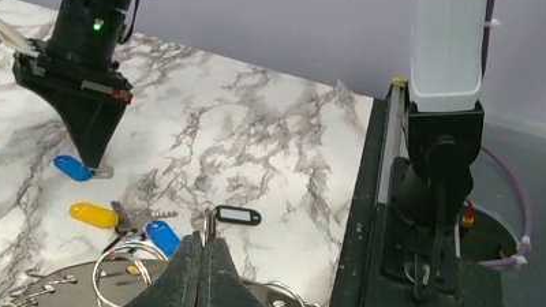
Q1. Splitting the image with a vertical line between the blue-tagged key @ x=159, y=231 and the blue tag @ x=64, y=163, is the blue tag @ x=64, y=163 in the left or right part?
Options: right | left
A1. left

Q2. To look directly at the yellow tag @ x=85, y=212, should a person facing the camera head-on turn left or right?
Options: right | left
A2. right

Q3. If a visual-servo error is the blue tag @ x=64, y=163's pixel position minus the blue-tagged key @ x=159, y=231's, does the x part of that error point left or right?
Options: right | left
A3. left

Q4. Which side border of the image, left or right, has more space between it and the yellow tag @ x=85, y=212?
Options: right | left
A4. right

